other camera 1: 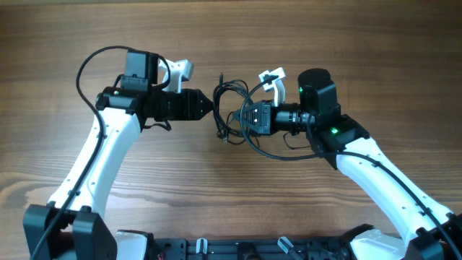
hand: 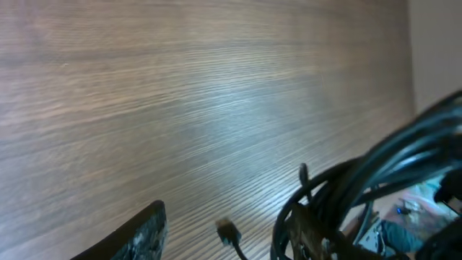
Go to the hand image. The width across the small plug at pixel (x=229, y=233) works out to 2.4 centimeters.
